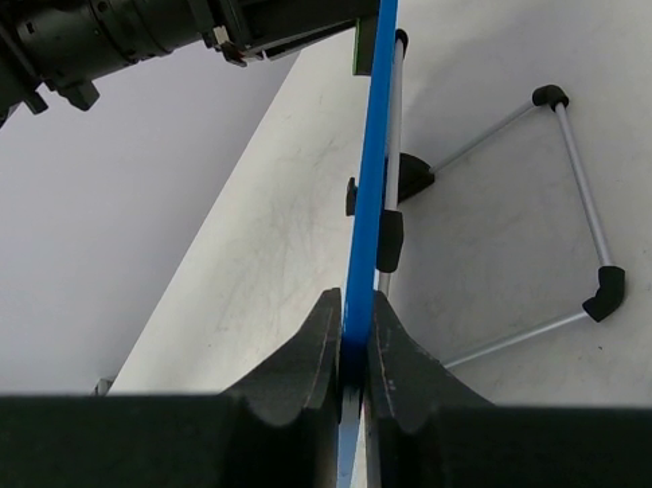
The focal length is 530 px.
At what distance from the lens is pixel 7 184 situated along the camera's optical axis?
719 millimetres

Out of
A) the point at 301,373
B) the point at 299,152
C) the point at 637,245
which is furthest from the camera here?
the point at 299,152

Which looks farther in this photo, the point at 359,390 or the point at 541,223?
the point at 541,223

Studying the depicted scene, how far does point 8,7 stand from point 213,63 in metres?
0.49

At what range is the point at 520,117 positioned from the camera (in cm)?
32.4

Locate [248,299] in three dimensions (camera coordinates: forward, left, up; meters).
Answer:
(0.538, 0.078, -0.056)

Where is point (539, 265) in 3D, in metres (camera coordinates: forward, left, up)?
(0.262, -0.110, -0.011)

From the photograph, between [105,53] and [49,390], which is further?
[49,390]

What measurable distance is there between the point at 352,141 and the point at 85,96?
23.9 centimetres

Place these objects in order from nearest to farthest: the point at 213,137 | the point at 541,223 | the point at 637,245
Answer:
1. the point at 637,245
2. the point at 541,223
3. the point at 213,137

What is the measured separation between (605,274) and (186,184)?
686 millimetres

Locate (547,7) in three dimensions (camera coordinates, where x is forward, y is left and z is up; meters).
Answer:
(0.354, -0.154, 0.165)

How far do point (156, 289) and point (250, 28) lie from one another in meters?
0.61

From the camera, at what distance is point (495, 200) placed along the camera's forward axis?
0.31 meters

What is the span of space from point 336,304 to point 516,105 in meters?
0.26

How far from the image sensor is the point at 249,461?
3.8cm

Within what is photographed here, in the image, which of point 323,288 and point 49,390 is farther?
point 49,390

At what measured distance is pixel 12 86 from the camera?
12.39 inches

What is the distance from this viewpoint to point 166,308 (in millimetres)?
752

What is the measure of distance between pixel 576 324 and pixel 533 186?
0.297 feet

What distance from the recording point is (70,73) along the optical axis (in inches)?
13.01

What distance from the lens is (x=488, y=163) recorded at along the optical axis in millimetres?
330

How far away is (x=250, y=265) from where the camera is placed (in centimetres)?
56.9
